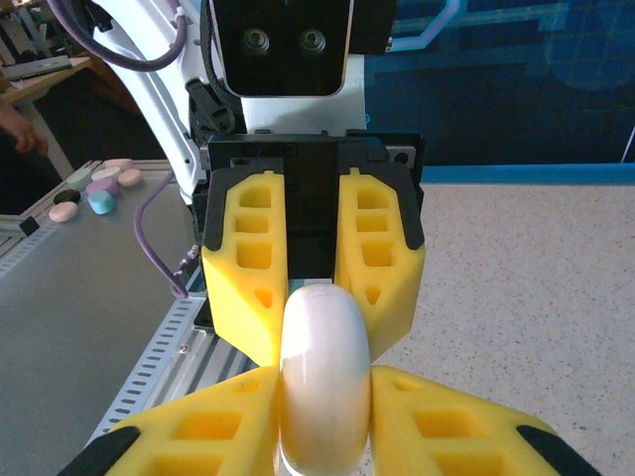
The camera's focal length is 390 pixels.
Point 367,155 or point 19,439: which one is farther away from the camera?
point 19,439
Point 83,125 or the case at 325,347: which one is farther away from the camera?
point 83,125
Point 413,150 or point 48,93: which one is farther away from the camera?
point 48,93
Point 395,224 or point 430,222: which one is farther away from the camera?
point 430,222
